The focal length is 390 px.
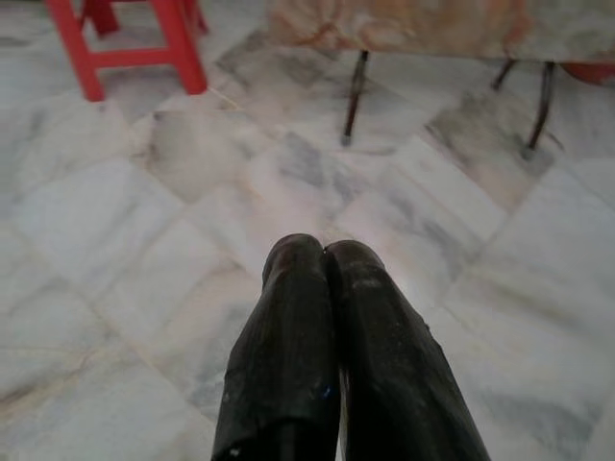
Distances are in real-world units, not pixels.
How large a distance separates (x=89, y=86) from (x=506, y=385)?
1215 millimetres

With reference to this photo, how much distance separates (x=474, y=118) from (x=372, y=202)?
0.418 m

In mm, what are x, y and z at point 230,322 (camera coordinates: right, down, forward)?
(-151, 185, 760)

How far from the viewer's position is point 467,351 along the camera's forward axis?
755 mm

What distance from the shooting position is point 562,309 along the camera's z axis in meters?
0.801

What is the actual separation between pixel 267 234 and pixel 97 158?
1.591 feet

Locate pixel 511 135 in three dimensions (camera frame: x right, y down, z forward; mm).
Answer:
(543, -245, 1021)

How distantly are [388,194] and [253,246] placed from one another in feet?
1.115

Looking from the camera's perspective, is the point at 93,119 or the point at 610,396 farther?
the point at 93,119

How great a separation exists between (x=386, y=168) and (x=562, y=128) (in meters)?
0.517

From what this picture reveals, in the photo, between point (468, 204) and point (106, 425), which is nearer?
point (106, 425)

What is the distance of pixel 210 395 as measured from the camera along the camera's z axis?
69.2 cm

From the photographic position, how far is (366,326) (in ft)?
0.205

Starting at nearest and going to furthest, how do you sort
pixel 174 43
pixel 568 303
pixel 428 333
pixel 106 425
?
pixel 428 333 < pixel 106 425 < pixel 568 303 < pixel 174 43

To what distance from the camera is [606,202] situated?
0.910m

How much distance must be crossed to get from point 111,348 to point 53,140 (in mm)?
593

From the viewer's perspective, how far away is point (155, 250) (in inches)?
32.92

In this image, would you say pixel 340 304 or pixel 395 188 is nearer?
pixel 340 304

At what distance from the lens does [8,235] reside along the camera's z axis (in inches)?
33.41

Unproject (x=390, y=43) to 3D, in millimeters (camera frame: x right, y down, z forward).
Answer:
(173, -383, 799)

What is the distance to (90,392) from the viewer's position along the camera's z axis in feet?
2.268

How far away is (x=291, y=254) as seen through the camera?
8.0cm

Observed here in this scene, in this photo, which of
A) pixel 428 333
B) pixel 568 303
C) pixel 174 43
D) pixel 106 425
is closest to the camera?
pixel 428 333
